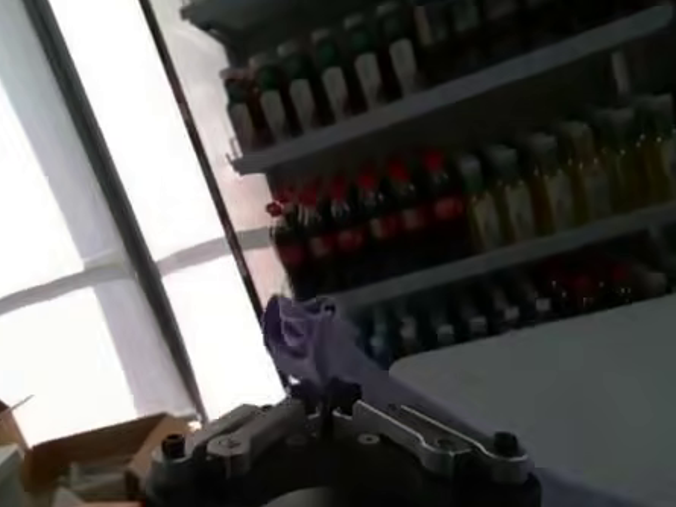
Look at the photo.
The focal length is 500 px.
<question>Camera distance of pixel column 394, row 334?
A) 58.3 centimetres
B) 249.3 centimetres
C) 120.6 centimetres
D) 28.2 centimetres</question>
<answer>C)</answer>
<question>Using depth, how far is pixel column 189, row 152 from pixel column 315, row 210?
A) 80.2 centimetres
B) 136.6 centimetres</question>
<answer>A)</answer>
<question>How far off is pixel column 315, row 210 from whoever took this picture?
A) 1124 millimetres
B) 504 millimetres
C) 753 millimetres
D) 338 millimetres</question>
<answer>A)</answer>
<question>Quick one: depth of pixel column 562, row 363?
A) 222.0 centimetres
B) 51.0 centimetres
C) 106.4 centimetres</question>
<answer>B)</answer>
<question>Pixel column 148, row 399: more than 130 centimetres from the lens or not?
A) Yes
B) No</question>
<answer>A)</answer>
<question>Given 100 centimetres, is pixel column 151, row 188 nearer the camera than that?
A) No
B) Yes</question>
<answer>A)</answer>
